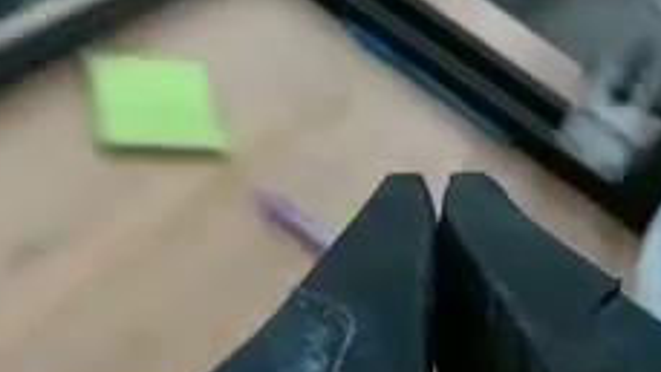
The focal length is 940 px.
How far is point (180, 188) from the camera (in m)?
0.531
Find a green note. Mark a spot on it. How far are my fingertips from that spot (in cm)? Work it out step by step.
Where the fingertips would meet: at (439, 220), depth ≈ 11.0 cm
Green note: at (151, 93), depth ≈ 57.5 cm
Ahead = object depth - fingertip depth = 57.5 - 11.0 = 46.5 cm
Right of the fingertips ≈ -13.4 cm
Down from the fingertips ≈ 0.3 cm
Total distance = sqrt(ahead^2 + right^2 + down^2) = sqrt(46.5^2 + (-13.4)^2 + 0.3^2) = 48.4 cm
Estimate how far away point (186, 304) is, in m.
0.475
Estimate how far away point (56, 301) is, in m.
0.444
